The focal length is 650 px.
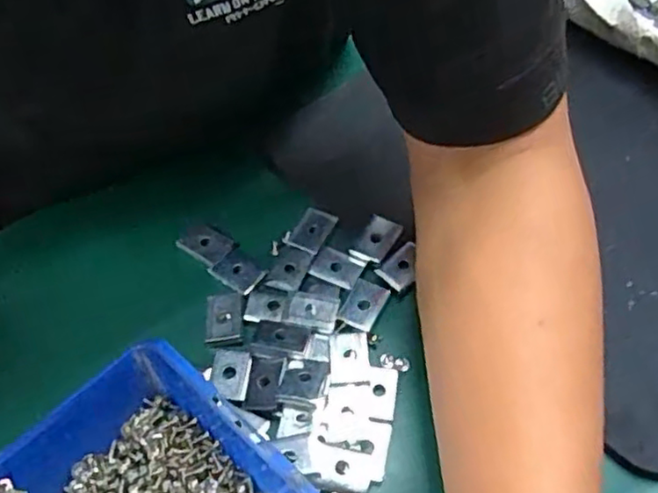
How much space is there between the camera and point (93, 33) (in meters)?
0.248

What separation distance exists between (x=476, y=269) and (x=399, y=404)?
9.9cm

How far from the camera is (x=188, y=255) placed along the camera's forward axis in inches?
14.56

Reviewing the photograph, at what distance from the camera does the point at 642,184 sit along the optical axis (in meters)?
0.383

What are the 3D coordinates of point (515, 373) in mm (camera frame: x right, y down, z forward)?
(66, 46, 223)

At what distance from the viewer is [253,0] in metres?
0.261

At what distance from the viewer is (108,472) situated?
11.17 inches

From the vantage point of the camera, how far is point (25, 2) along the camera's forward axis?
8.73 inches

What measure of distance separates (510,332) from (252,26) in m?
0.165

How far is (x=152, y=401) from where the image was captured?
0.297 metres

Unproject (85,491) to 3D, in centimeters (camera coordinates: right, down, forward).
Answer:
(-10.5, 10.8, 27.8)

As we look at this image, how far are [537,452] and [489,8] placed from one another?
0.501ft

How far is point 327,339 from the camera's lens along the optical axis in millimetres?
328

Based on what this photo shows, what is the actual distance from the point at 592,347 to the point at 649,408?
9.3 centimetres

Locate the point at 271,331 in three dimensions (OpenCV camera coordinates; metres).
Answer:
(-0.028, 0.044, 0.327)

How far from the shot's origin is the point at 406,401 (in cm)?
31.5
